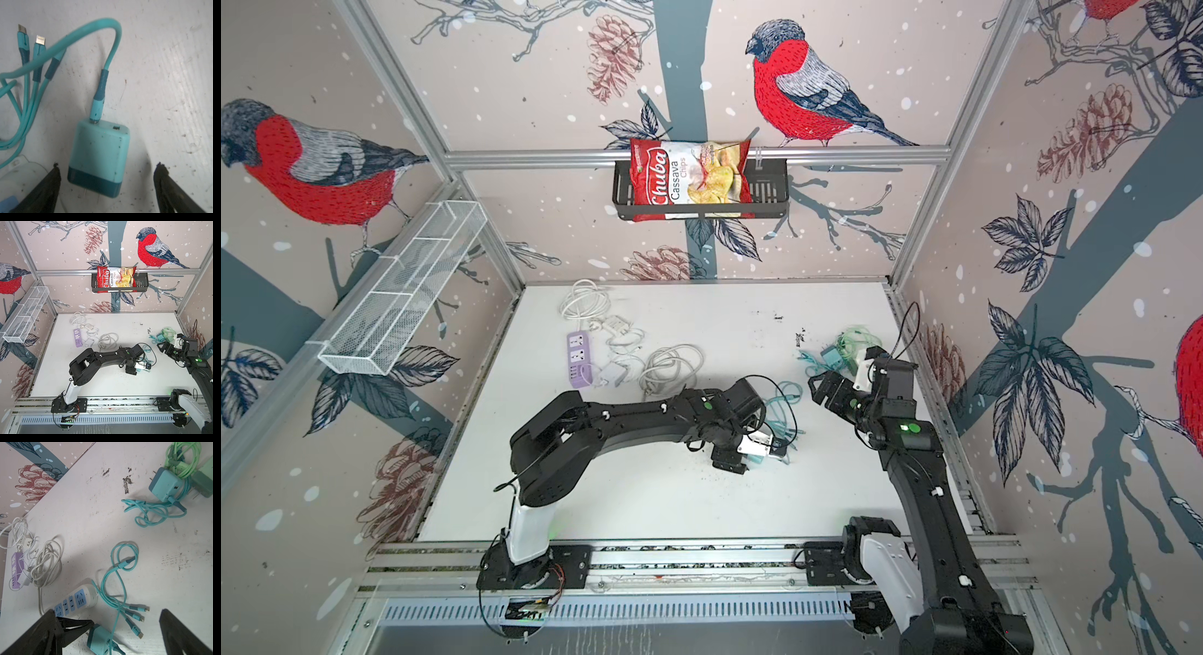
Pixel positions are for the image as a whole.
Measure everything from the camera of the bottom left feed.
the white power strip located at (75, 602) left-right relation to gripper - left
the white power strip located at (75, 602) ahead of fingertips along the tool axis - 14.6 cm
